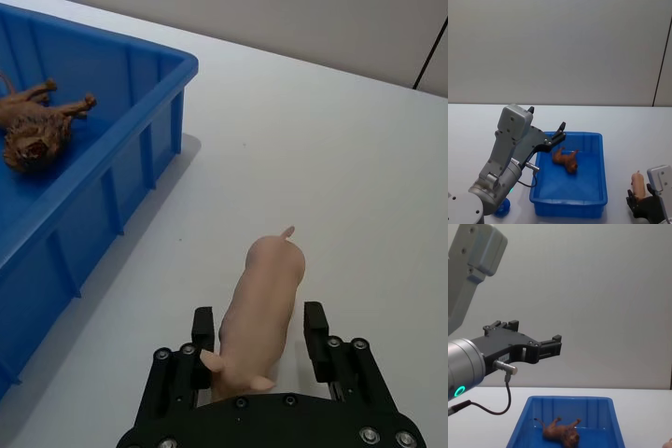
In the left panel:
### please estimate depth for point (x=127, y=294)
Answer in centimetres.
20.7 cm

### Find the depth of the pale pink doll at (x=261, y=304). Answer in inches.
6.1 in

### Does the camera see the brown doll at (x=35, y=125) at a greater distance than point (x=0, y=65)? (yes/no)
no

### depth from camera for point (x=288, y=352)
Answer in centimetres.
19.0 cm

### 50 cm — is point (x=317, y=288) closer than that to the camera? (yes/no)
yes

